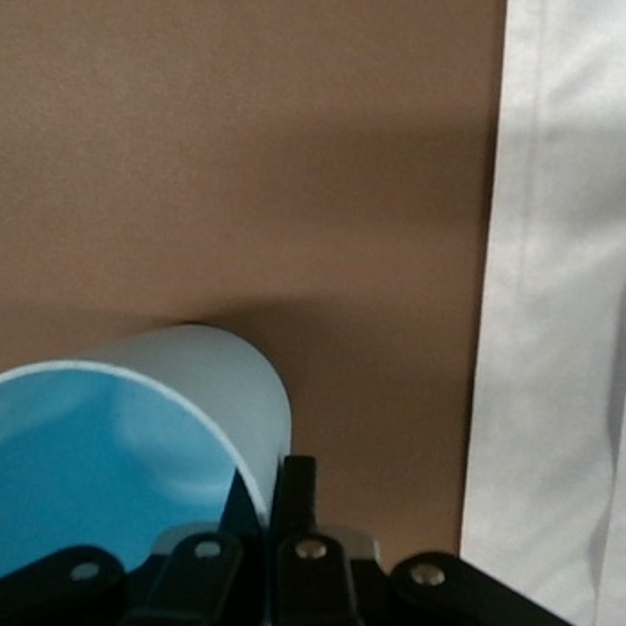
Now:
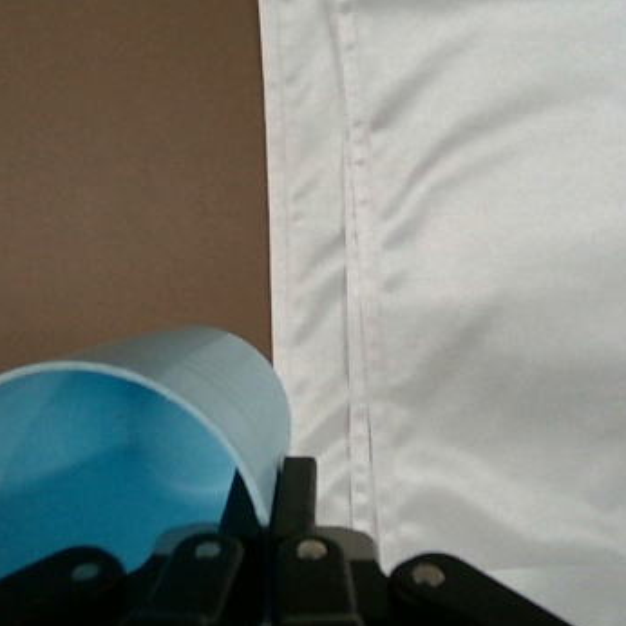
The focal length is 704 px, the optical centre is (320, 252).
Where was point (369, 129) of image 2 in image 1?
out of view
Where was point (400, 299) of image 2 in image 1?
out of view
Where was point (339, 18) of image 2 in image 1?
out of view
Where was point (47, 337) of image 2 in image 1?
[38, 340]
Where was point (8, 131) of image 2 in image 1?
out of view
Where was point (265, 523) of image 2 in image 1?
on the gripper
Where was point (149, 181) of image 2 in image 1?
[254, 42]
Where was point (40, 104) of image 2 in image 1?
out of view
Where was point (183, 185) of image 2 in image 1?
[326, 55]
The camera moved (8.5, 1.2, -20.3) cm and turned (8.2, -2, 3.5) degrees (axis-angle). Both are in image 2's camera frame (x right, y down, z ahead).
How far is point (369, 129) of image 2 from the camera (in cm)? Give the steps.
Same point in image 1: out of view, so can't triangulate
Depth ≈ 39.4 cm
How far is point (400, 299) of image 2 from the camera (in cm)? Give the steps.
Same point in image 1: out of view, so can't triangulate
Depth ≈ 39.6 cm
